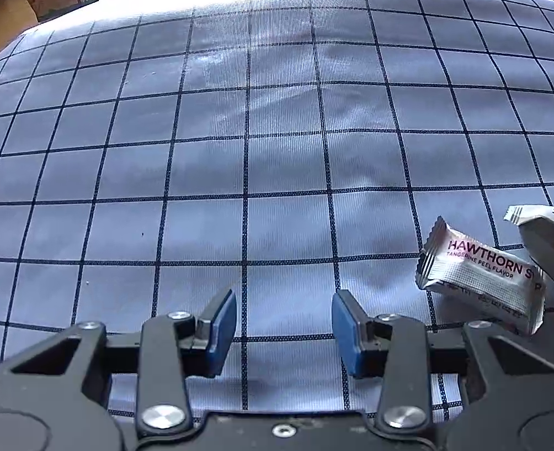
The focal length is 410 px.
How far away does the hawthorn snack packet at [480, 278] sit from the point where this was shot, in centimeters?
16.4 centimeters

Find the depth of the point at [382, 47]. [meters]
0.245 meters

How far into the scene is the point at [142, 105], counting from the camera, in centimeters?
23.5 centimeters

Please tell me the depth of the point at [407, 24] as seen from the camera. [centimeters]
25.4 centimeters

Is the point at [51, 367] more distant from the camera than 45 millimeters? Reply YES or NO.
YES

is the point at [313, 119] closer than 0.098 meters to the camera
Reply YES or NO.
NO

